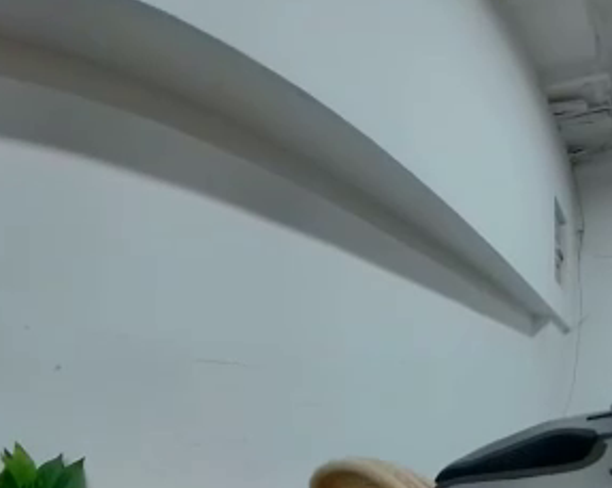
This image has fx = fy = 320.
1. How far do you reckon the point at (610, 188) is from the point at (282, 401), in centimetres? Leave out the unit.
321.6
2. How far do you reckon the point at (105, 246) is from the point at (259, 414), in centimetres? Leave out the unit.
39.3
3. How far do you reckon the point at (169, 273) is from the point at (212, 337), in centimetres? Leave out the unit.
12.8
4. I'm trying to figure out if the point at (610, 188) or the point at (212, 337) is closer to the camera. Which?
point at (212, 337)
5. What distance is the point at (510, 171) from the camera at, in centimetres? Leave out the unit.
118.6
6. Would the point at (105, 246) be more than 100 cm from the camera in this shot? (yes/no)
No
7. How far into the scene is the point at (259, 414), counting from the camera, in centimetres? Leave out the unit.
56.4
